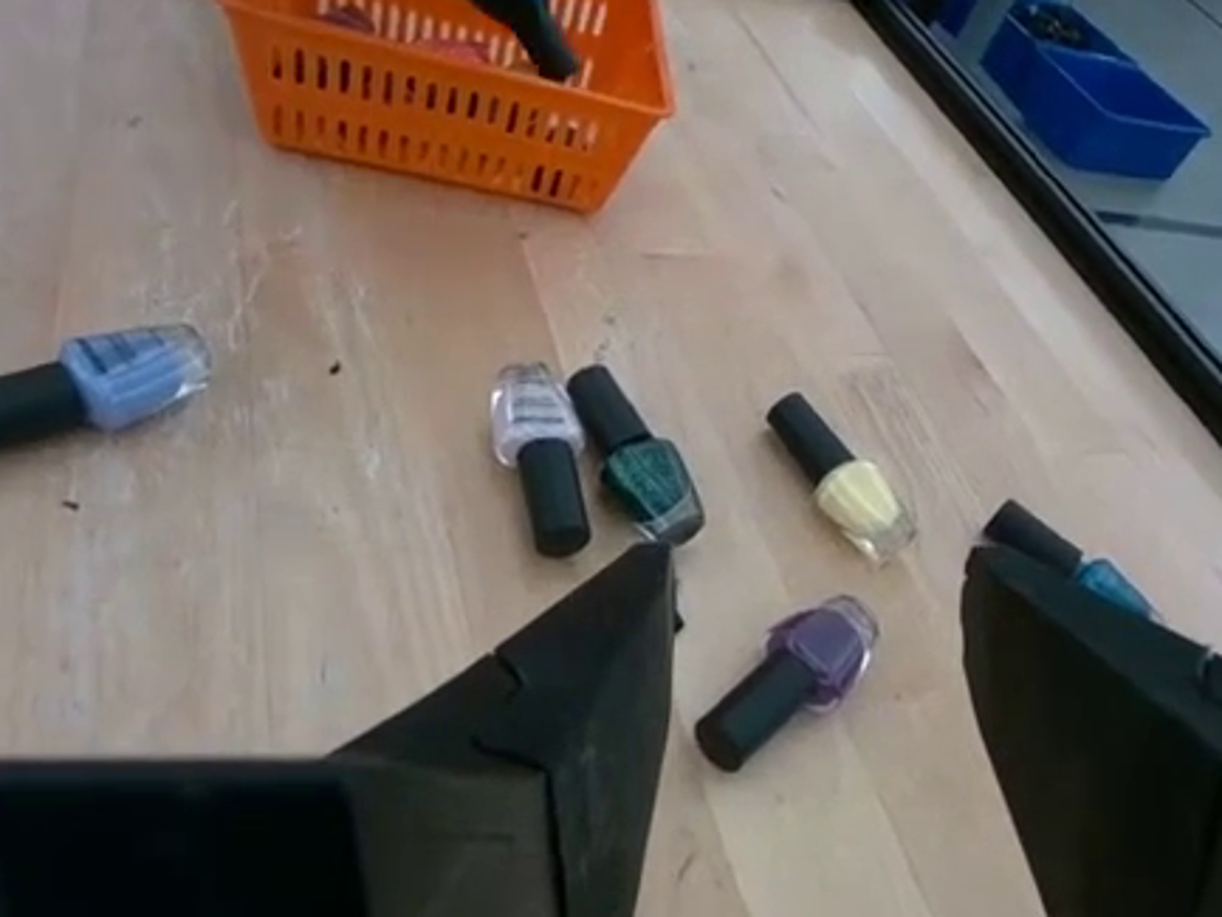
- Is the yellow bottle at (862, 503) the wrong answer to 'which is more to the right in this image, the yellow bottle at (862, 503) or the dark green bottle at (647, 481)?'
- No.
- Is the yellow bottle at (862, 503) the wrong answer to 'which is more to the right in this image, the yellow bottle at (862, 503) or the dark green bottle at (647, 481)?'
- No.
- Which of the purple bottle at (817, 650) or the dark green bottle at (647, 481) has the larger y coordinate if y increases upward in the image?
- The dark green bottle.
